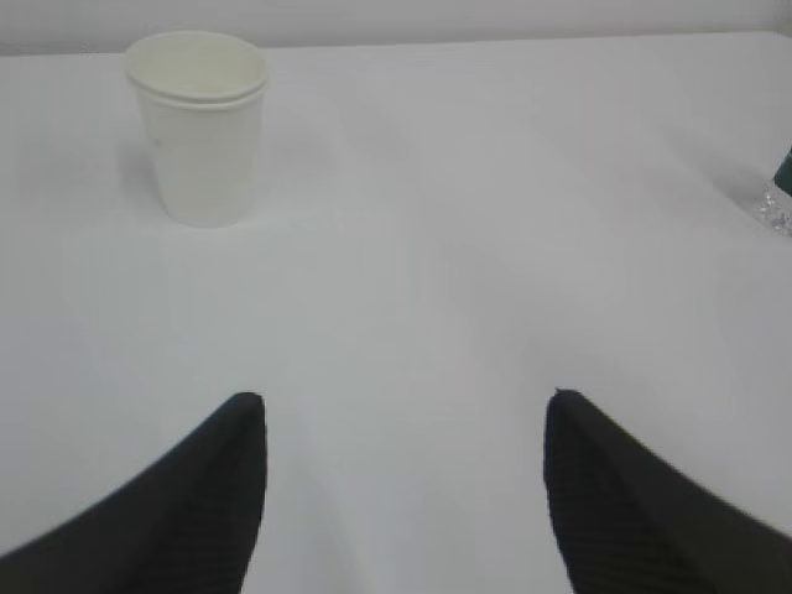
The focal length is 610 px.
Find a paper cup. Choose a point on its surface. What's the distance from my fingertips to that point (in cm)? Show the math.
Where the fingertips would meet: at (407, 437), depth ≈ 12.0 cm
Paper cup: at (199, 81), depth ≈ 34.3 cm
Forward = object depth − fingertip depth = 34.3 − 12.0 = 22.3 cm
Right of the fingertips ≈ -11.2 cm
Down from the fingertips ≈ -14.1 cm
Distance = √(forward² + right² + down²) = √(22.3² + (-11.2)² + (-14.1)²) = 28.7 cm
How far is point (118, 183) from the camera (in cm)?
37.5
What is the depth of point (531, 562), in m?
0.237
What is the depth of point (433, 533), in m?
0.241
